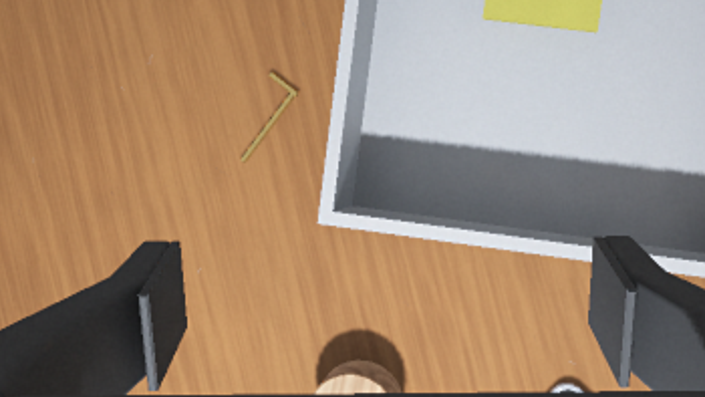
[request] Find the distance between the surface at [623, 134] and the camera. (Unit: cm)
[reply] About 45.5 cm.
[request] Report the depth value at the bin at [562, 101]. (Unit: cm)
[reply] About 45.9 cm.
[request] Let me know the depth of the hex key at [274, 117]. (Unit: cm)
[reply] About 48.8 cm.
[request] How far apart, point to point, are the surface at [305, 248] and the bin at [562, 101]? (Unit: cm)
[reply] About 17.5 cm.
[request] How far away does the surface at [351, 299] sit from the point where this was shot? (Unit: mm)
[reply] About 489 mm.
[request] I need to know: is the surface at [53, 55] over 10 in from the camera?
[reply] Yep.
